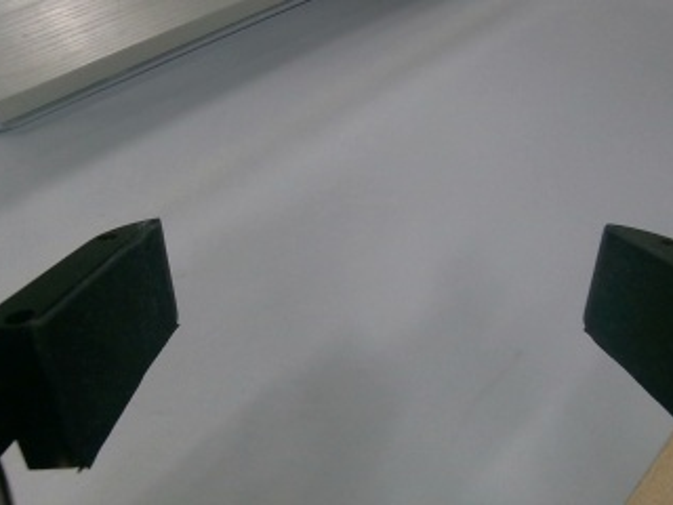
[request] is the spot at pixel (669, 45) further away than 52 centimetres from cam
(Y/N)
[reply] N
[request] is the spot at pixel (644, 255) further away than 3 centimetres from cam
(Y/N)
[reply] Y
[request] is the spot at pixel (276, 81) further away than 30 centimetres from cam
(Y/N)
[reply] N
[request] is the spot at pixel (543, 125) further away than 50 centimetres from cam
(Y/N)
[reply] N
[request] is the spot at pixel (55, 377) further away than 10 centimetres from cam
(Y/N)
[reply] N
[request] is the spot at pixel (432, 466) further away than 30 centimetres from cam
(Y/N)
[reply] N
